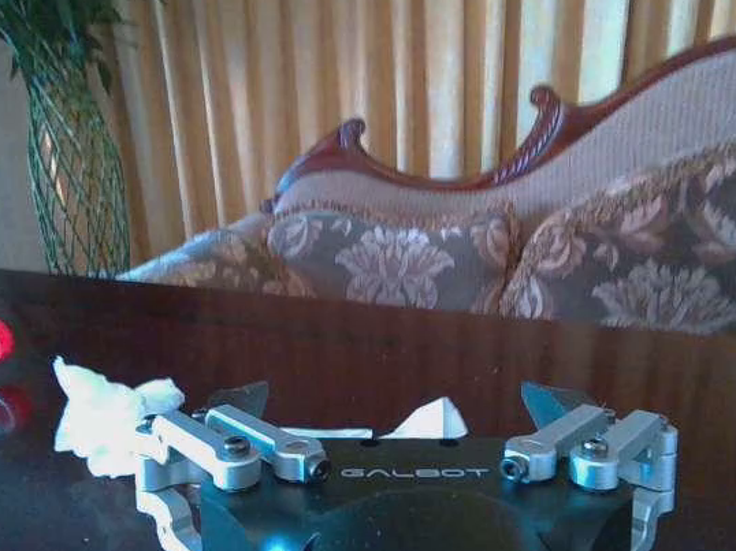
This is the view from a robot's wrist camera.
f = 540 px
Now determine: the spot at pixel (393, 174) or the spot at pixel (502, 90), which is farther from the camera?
The spot at pixel (502, 90)
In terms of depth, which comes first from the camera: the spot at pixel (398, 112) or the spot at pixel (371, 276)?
The spot at pixel (371, 276)
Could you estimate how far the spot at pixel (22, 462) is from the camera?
1.0 ft
